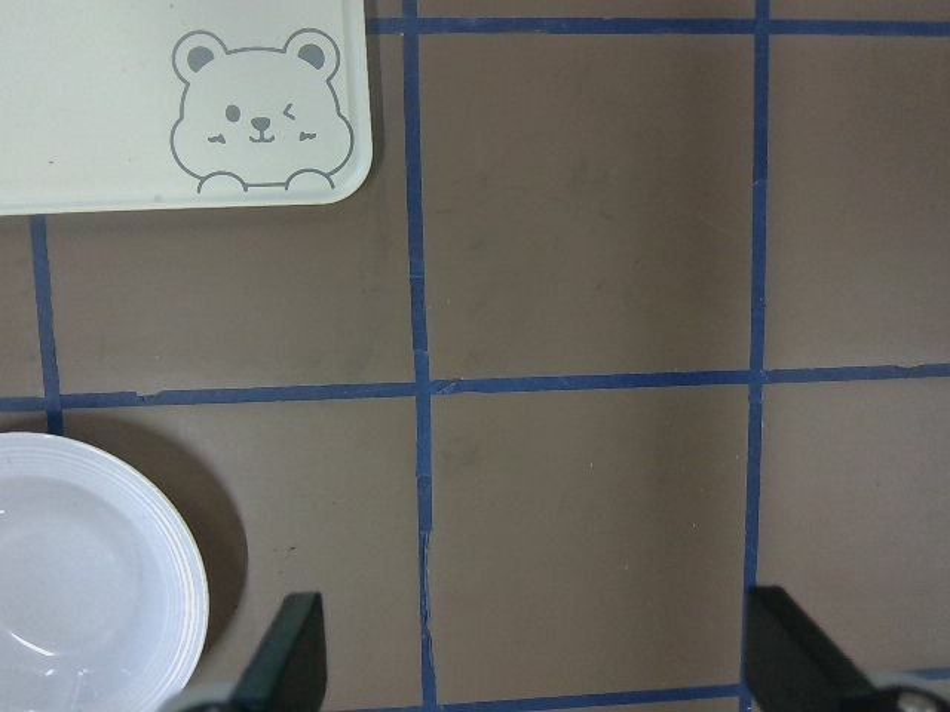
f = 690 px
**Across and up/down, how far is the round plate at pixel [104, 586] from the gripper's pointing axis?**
27.0 cm left; 13.5 cm down

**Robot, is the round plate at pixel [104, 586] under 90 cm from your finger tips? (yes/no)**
yes

